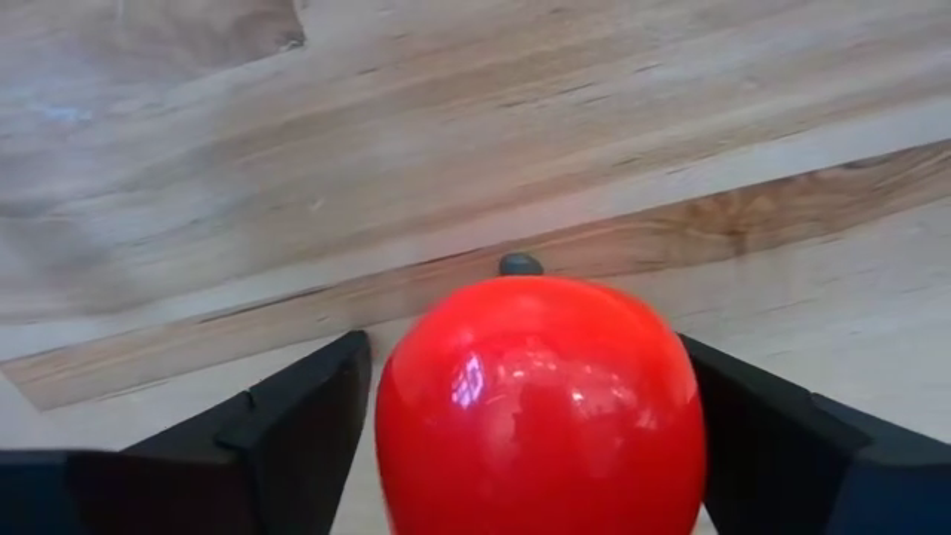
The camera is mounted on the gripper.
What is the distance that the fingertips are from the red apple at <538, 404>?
0.041 meters

